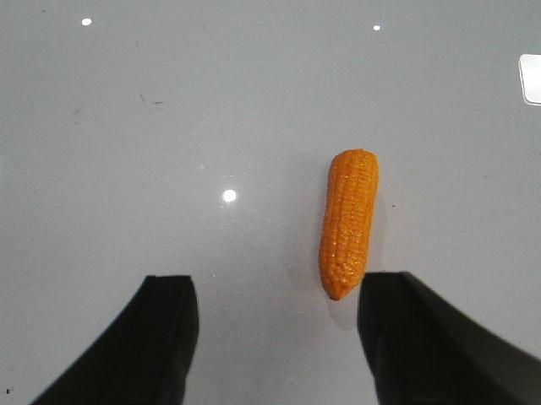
pixel (220, 386) or pixel (215, 207) in front:
Pixel (220, 386).
range to pixel (131, 202):
15.9 inches.
pixel (47, 231) camera depth:
15.4 inches.
larger camera distance pixel (431, 308) or pixel (219, 249):
Pixel (219, 249).
